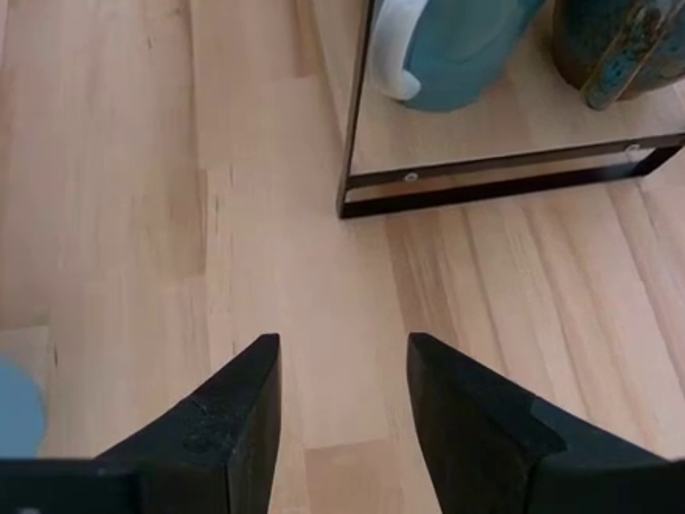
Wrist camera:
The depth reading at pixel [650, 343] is 29.6 centimeters.
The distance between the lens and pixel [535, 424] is 6.8 centimeters.
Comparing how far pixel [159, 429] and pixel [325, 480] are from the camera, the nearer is pixel [159, 429].
